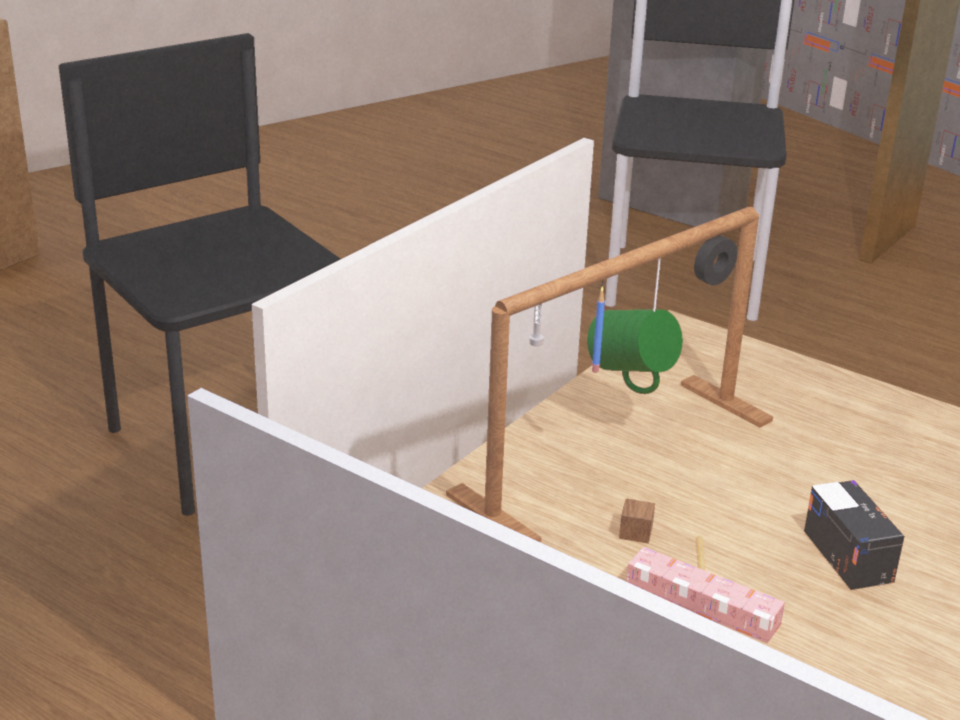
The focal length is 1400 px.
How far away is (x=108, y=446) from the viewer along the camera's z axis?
3.11 metres

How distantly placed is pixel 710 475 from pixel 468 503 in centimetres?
35.8

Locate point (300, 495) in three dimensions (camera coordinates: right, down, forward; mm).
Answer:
(-186, 141, 1454)

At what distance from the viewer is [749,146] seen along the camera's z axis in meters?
3.56

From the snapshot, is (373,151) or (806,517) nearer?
(806,517)

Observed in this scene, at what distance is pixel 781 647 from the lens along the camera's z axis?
1.68m

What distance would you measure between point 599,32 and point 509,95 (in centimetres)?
63.1

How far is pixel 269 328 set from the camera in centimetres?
185.4

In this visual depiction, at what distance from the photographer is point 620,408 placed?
7.032ft

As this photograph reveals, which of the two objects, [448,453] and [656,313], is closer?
[656,313]

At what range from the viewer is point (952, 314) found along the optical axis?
3.79 metres

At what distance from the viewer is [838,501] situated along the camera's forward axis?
5.948 feet

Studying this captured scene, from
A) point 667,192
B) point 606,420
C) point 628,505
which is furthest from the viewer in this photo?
point 667,192

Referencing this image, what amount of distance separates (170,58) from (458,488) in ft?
4.51

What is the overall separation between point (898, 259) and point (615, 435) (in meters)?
2.29

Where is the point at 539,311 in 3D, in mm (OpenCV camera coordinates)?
(76, -62, 1776)

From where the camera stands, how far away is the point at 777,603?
1690 millimetres
